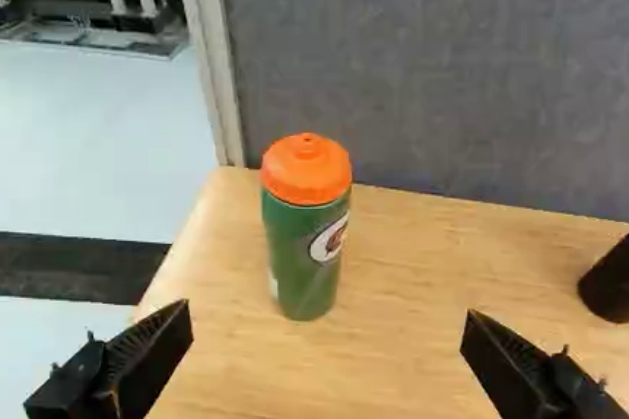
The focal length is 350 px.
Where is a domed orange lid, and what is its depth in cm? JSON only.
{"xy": [304, 167], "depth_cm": 25.3}
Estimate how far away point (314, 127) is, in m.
0.52
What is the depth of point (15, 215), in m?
1.38
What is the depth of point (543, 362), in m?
0.14
